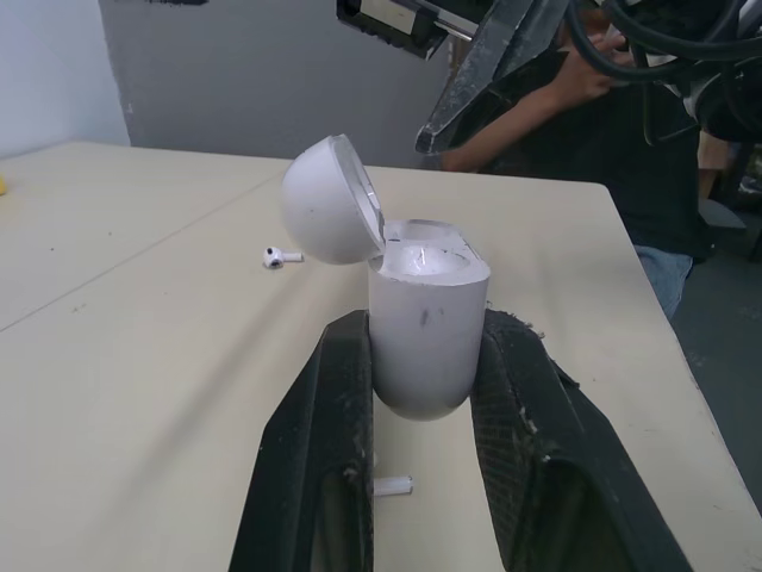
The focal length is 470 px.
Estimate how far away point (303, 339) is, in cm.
27.3
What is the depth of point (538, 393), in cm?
6.6
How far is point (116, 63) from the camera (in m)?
0.77
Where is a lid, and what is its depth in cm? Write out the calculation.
Location: (329, 201)
Opposite edges: (306, 150), (351, 262)
Span in pixels = √((351 − 306)² + (262 − 150)²) = 121 px
True span ≈ 2.0 cm
Depth = focal length × true span ÷ span in pixels = 470 × 2.0 ÷ 121 = 7.8 cm
